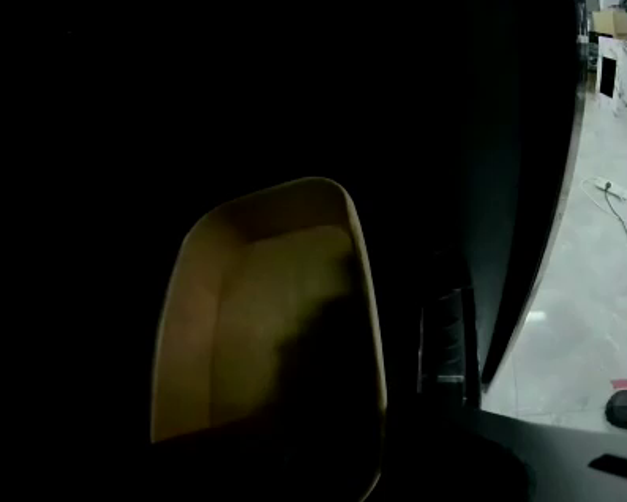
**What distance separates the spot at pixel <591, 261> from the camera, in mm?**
572 mm.

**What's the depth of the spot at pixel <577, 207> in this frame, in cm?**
75.7 cm.

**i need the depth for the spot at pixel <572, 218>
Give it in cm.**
73.8 cm.

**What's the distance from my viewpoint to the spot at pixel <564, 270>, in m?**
0.625 m.

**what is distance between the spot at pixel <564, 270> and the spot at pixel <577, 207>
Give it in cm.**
48.3 cm.

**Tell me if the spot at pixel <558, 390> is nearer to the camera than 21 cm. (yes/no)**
No.

